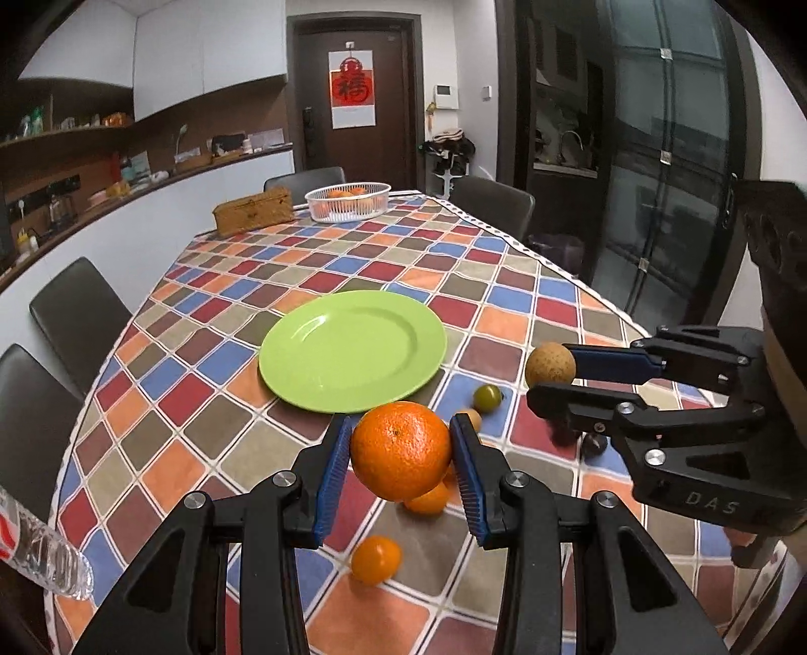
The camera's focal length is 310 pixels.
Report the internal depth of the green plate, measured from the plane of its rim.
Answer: approx. 0.016 metres
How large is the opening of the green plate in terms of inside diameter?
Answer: approx. 0.194 metres
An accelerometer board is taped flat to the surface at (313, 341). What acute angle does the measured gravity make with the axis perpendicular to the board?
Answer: approx. 6 deg
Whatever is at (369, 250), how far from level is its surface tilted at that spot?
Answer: approx. 0 deg
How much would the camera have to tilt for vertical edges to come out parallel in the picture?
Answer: approx. 36 deg
